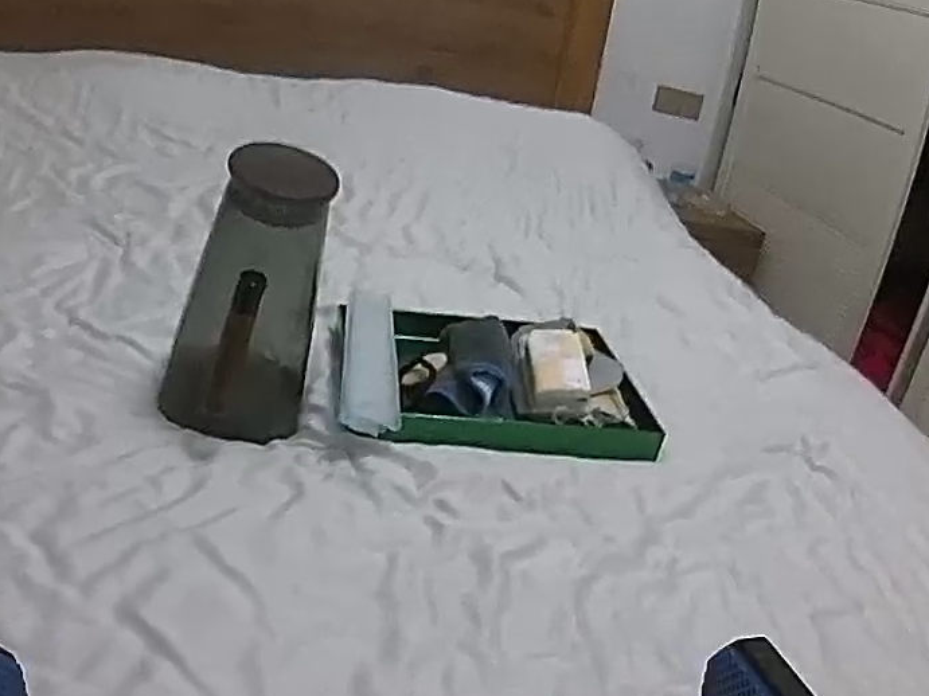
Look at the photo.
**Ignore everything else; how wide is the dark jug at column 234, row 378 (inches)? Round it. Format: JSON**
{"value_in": 4}

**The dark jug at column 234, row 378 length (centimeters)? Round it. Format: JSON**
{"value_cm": 23}

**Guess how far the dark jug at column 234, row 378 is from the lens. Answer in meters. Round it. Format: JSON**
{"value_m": 0.61}

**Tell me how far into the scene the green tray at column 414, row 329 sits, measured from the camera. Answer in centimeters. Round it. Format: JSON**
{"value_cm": 83}

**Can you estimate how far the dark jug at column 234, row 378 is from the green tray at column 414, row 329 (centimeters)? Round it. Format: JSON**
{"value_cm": 27}

